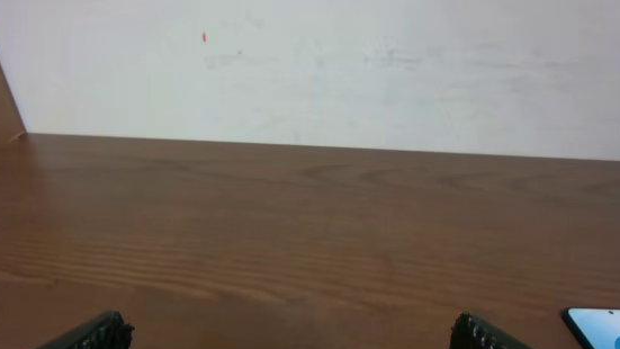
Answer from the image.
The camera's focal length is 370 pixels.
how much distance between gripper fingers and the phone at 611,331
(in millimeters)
323 millimeters in a straight line.
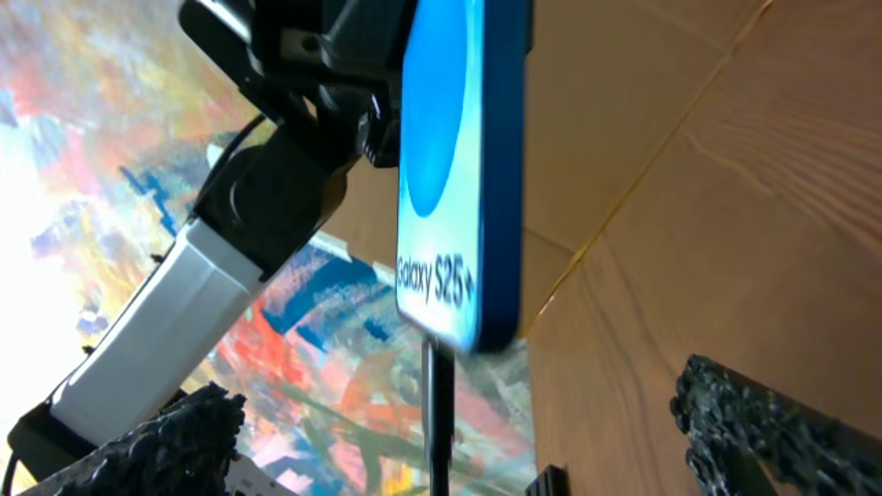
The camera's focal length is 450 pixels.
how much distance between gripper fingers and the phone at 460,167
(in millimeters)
52 millimeters in a straight line.
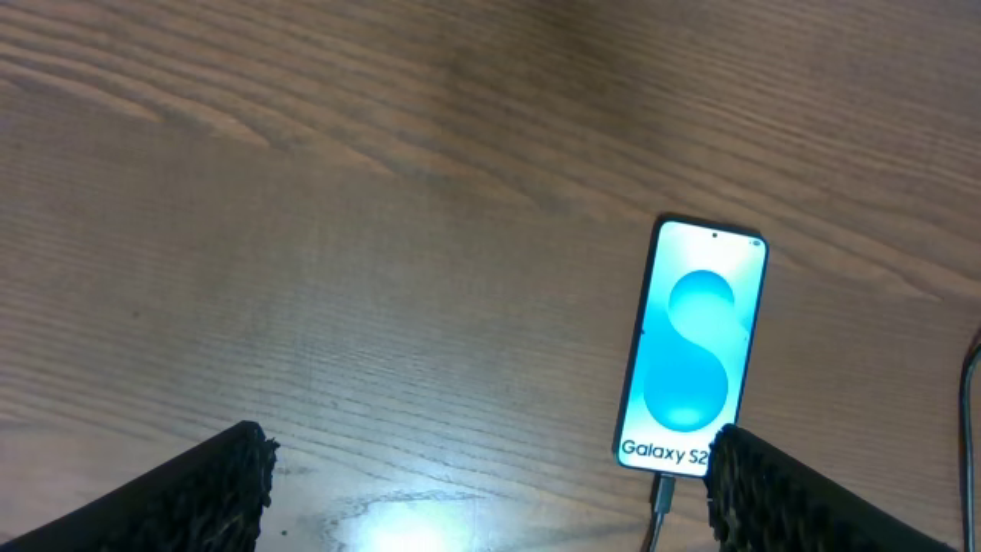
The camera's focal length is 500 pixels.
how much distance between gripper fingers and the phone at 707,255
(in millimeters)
255 millimeters in a straight line.
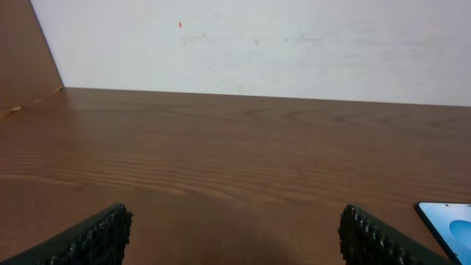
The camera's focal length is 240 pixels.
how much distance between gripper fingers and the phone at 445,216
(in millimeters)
323 millimeters in a straight line.
